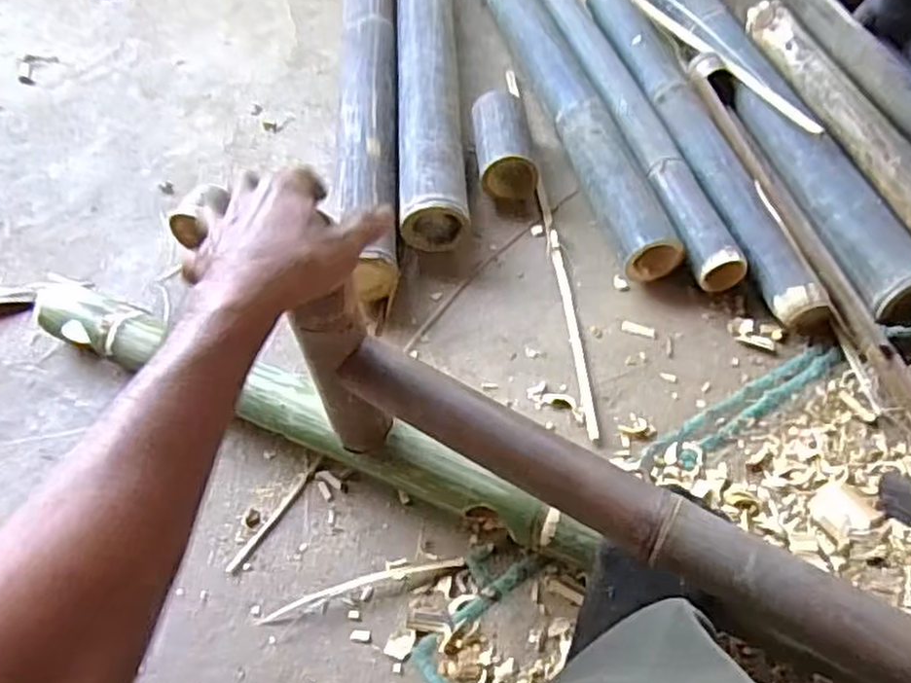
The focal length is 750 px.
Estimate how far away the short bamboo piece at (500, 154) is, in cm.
99.5
